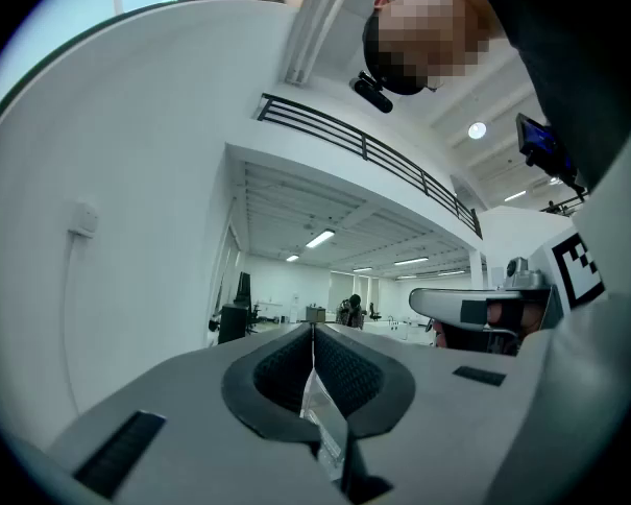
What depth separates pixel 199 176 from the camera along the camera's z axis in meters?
0.942

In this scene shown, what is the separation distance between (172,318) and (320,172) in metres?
1.890

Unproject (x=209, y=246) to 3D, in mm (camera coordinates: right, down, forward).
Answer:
(-1223, -62, 1598)

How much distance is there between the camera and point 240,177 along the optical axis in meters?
1.830

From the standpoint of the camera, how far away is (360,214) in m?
2.557

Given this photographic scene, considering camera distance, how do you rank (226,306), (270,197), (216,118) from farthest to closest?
(270,197) > (226,306) > (216,118)

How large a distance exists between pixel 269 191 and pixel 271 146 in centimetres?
107.3

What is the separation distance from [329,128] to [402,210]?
5.278ft

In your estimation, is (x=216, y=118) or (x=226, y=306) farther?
(x=226, y=306)

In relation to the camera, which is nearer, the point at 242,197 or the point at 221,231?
the point at 221,231

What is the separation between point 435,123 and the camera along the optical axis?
3231 millimetres

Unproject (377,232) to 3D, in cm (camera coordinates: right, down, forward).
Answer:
(140.1, -45.9, 343.5)

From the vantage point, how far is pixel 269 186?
219.7cm

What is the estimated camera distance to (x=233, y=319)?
85.57 inches

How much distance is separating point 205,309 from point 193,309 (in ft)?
1.760

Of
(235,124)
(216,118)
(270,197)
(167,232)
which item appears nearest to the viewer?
(167,232)

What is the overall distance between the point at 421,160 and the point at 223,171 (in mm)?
4226

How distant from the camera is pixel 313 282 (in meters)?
6.897

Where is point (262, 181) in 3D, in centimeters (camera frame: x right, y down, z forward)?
(-78.5, -106.1, 213.2)

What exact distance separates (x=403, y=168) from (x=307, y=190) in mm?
1879

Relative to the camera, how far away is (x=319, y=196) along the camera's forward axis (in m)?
2.412

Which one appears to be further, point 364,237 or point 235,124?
point 364,237

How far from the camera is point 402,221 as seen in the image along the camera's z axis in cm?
285.0
